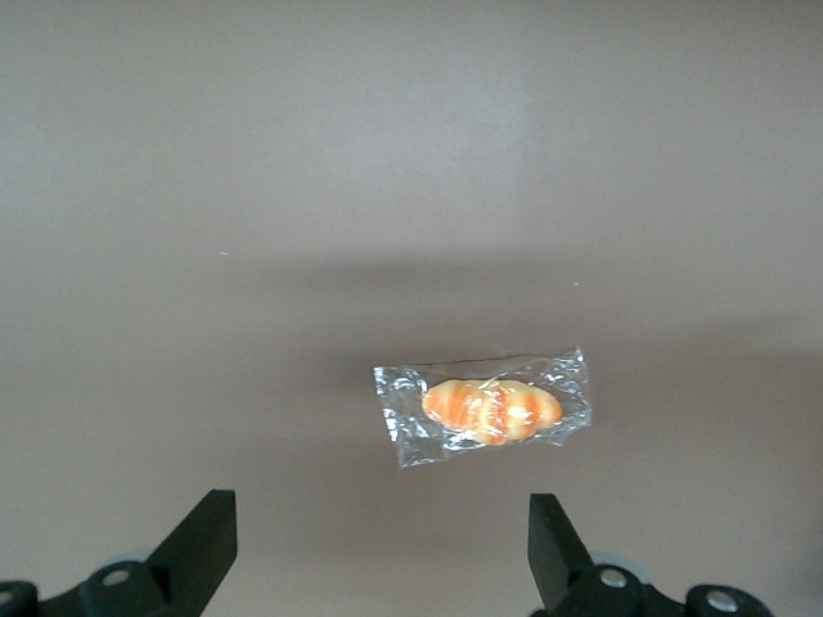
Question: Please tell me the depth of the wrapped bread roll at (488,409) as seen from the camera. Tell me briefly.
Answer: That's 469 mm.

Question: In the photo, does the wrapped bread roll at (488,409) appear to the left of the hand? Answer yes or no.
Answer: No.

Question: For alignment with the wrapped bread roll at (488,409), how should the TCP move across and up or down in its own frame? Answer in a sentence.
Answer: It's 82 mm to the right and 86 mm down in the gripper's frame.

